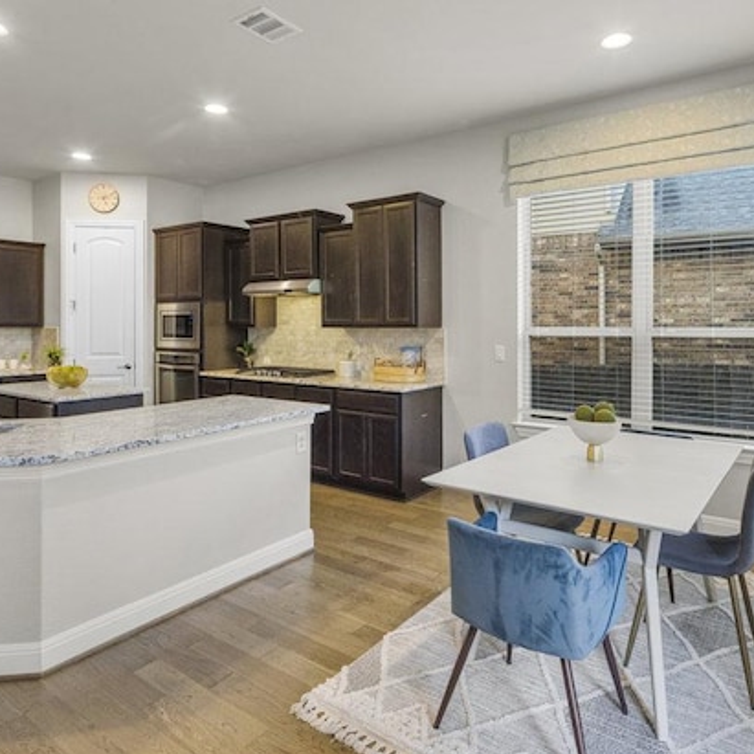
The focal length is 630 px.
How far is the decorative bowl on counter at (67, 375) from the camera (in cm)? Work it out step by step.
Edge pixels: (46, 376), (88, 376)
Physical span ≈ 29.2 cm
Span in pixels = 88 − 46 = 42 px
Depth = focal length × physical span ÷ span in pixels = 630 × 29.2 ÷ 42 = 438.0 cm
